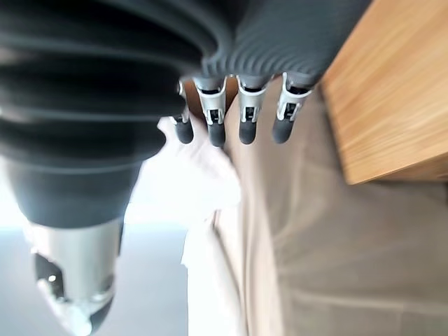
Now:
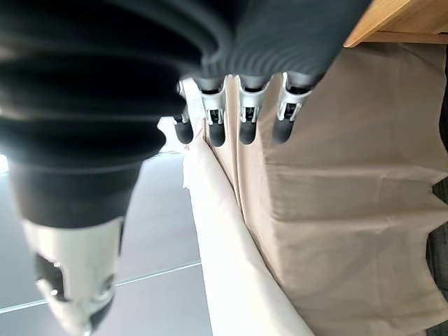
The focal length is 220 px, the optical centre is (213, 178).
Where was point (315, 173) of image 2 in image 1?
[329, 301]
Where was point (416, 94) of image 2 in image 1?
[426, 226]
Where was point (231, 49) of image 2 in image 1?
on the gripper
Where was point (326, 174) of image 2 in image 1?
[341, 304]
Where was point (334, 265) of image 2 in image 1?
out of view
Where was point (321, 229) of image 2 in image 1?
out of view
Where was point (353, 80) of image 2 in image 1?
[362, 209]
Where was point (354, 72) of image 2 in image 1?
[363, 201]
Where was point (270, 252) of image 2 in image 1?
out of view
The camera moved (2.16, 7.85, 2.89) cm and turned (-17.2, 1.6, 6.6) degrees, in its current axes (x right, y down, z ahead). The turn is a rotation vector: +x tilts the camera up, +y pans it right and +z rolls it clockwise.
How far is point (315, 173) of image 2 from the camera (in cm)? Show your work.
In image 1: (329, 301)
Lens distortion: small
With the camera's turn undone = (329, 301) rotated by (17.2, -1.6, -6.6) degrees = (318, 212)
Parallax in y = 212 - 173 = 39 px
Pixels from centre = 212 - 178 = 34 px
Depth = (focal length * move down - pixels from centre * move ahead) / parallax = (220 * 7.85 - 34 * 2.89) / 39 = (1727 - 98.26) / 39 = 1628.74 / 39 = 41.8 cm
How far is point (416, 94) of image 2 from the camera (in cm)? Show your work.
In image 1: (426, 226)
Lens distortion: small
With the camera's turn undone = (426, 226) rotated by (17.2, -1.6, -6.6) degrees = (414, 135)
Parallax in y = 135 - 94 = 41 px
Pixels from centre = 135 - 178 = -43 px
Depth = (focal length * move down - pixels from centre * move ahead) / parallax = (220 * 7.85 - (-43) * 2.89) / 41 = (1727 - (-124.27)) / 41 = 1851.27 / 41 = 45.2 cm
